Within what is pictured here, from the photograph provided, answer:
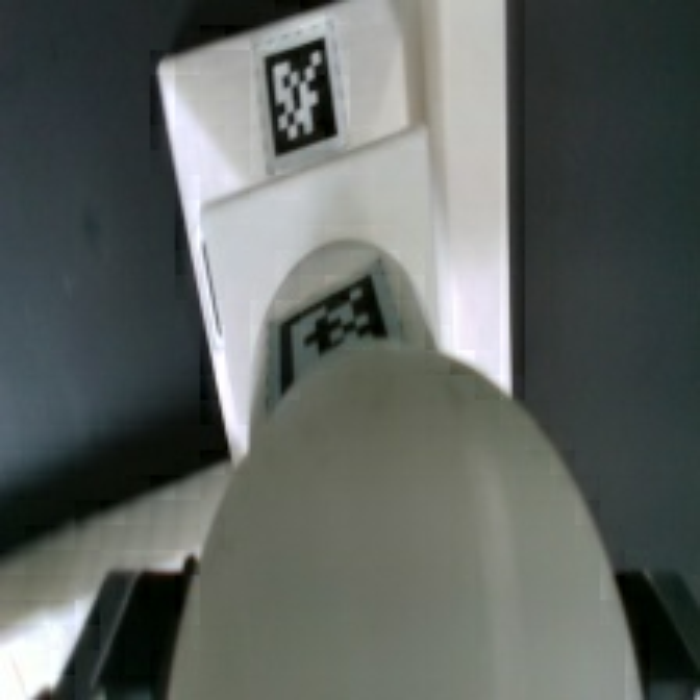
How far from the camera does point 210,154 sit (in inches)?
6.19

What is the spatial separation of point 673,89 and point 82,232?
22.8cm

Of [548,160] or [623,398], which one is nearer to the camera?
[548,160]

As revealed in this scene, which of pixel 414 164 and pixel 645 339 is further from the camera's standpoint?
pixel 645 339

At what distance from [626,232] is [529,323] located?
0.046 metres

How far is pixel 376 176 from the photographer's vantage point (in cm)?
12.1

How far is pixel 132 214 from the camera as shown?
0.175 metres

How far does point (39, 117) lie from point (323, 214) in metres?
0.108

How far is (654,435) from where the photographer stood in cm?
23.8

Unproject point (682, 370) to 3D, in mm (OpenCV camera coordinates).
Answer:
(154, 7, 232)

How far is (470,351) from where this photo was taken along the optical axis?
175 millimetres

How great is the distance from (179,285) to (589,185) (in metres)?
0.163

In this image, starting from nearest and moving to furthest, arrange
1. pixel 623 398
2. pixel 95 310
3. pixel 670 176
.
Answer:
1. pixel 95 310
2. pixel 670 176
3. pixel 623 398

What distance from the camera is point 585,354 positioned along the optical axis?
221 mm

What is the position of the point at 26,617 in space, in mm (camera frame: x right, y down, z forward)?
(-113, 53, 170)

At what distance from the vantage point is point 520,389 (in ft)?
0.719

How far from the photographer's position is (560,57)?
0.188 meters

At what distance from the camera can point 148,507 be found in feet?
0.624

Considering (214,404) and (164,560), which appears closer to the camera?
(164,560)

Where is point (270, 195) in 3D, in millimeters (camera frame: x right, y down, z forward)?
(-20, -20, 118)

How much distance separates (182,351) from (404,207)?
10.4 centimetres

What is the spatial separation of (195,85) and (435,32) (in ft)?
0.250

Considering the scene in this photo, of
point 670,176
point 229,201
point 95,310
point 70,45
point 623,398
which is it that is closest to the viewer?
point 229,201
